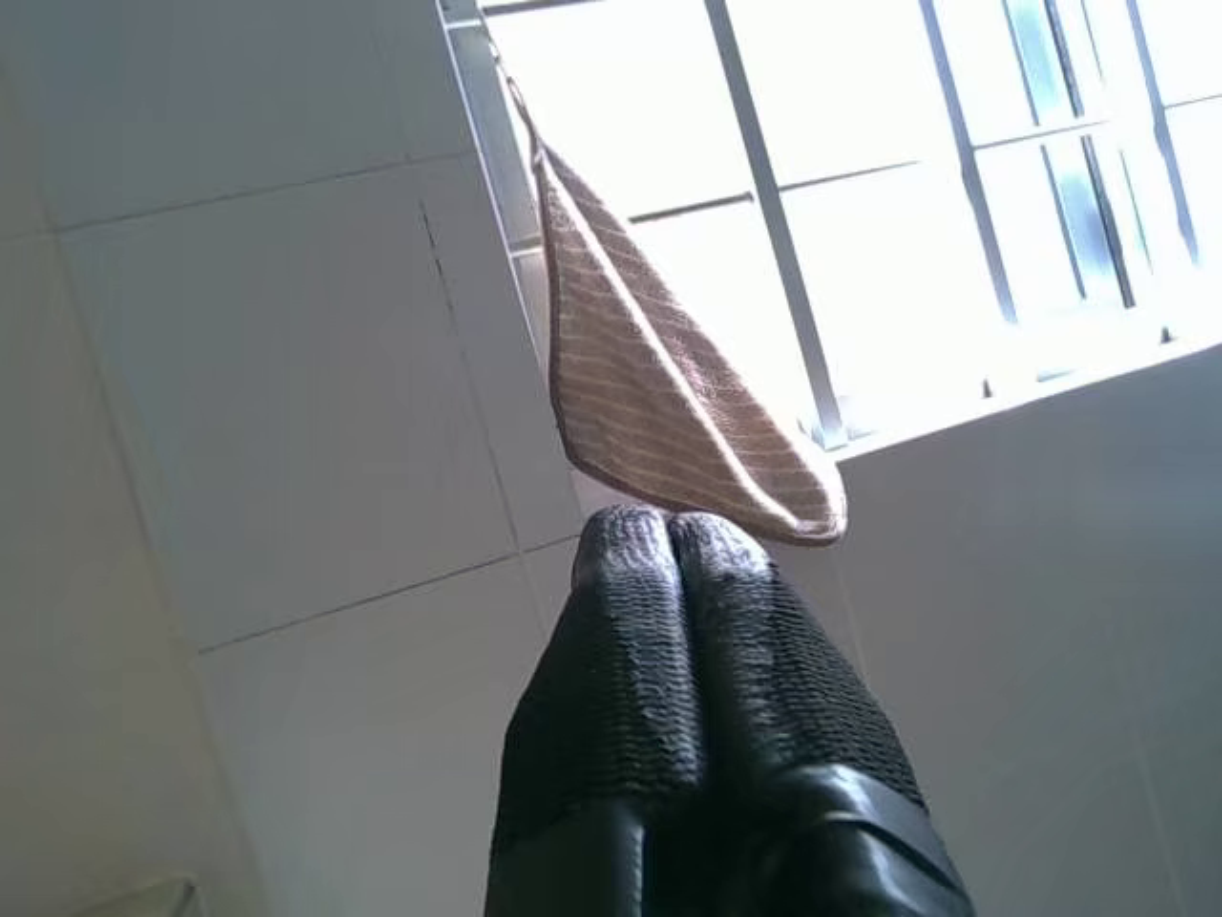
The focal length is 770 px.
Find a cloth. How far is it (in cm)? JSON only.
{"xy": [659, 375], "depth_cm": 47.5}
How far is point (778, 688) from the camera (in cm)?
6.1
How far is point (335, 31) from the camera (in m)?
0.450
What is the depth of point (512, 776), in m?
0.062
